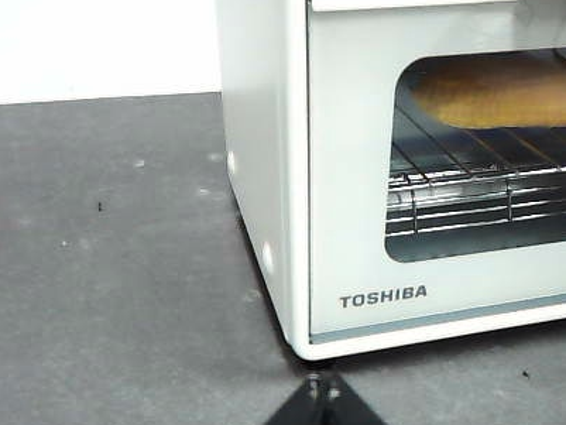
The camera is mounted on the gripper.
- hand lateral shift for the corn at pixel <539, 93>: right by 110mm
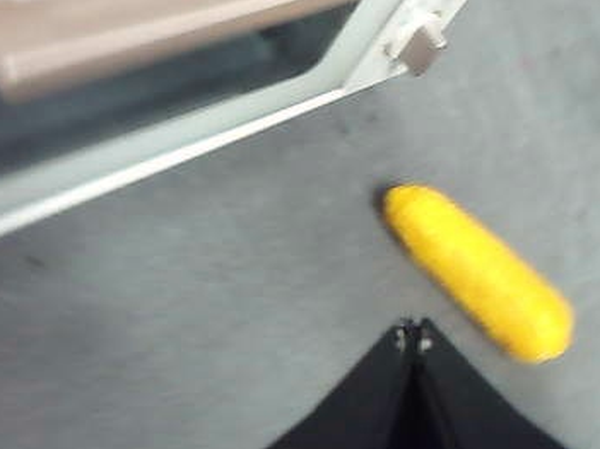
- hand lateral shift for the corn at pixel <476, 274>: right by 35mm
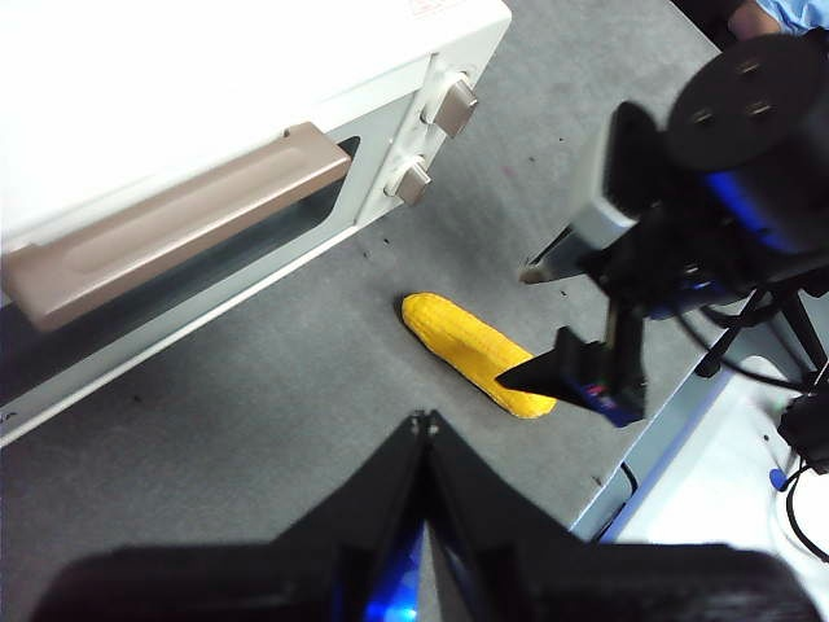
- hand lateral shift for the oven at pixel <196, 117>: left by 87mm
